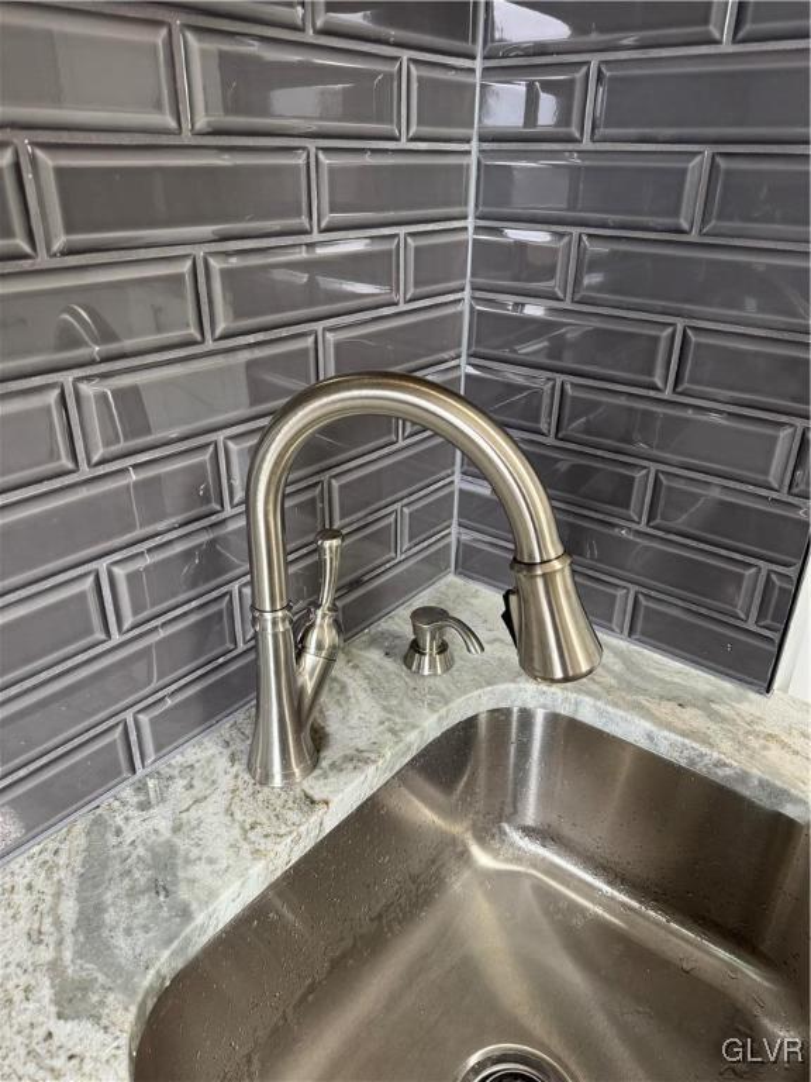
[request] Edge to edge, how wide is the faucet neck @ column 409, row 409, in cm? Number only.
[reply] 18.7
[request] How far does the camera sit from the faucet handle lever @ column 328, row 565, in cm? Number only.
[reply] 82.2
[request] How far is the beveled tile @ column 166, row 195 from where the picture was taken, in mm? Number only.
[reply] 723
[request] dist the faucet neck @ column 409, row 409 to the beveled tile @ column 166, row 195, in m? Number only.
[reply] 0.229
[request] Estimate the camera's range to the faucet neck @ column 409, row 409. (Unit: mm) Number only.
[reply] 698
